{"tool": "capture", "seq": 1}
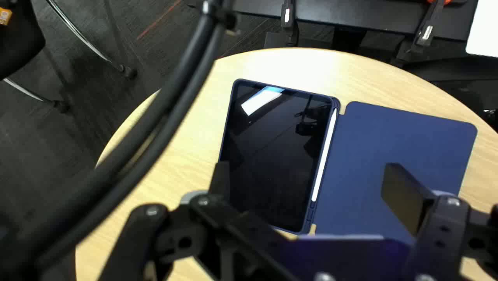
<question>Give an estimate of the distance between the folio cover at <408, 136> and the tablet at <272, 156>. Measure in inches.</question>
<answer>8.9</answer>
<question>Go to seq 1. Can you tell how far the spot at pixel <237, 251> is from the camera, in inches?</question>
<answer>3.6</answer>
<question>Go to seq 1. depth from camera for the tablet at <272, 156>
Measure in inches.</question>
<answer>20.4</answer>
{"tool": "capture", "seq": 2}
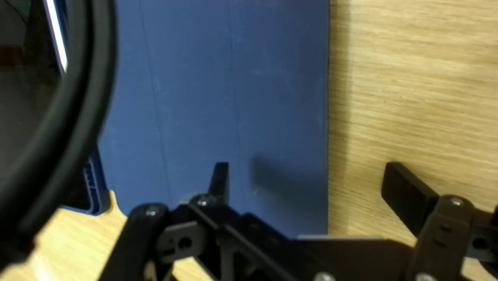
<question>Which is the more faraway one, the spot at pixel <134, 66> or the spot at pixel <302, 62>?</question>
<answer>spot at pixel <134, 66></answer>
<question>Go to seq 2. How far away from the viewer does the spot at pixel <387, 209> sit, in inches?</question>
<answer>6.6</answer>
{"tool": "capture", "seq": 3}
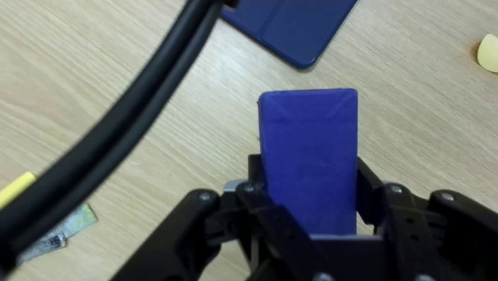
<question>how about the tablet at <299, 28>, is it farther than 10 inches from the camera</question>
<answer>yep</answer>
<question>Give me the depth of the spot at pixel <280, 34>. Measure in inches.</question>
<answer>12.2</answer>
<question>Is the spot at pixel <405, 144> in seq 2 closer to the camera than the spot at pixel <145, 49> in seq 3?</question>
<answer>yep</answer>
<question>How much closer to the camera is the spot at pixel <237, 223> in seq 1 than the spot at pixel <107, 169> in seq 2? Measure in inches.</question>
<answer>6.1</answer>
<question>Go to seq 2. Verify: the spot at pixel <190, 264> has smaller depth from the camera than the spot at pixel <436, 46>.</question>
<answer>nope</answer>
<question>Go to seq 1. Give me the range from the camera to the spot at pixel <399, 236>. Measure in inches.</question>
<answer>19.0</answer>
